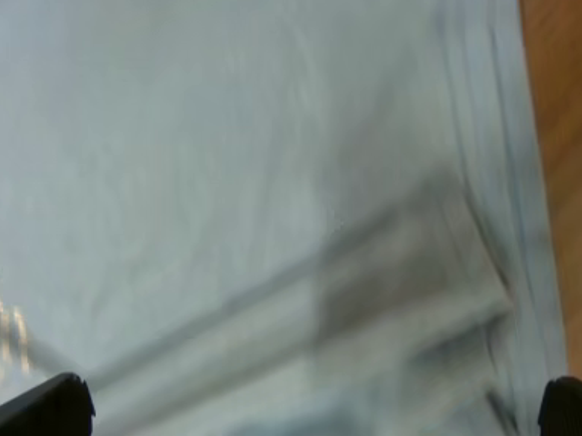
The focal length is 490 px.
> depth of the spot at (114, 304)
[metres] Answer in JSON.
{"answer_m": 0.240}
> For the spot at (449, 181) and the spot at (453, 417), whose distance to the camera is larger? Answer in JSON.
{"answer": "spot at (453, 417)"}
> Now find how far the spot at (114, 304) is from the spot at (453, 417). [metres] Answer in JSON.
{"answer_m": 0.162}
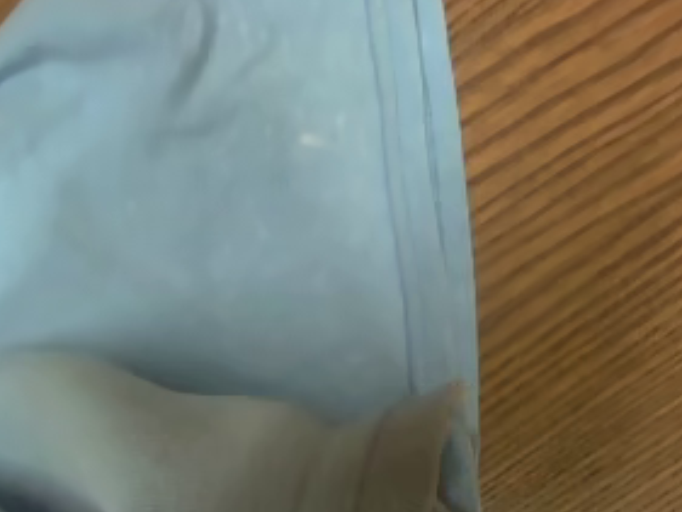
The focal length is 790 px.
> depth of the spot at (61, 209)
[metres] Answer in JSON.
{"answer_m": 0.258}
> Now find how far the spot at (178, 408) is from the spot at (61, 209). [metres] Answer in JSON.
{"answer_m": 0.077}
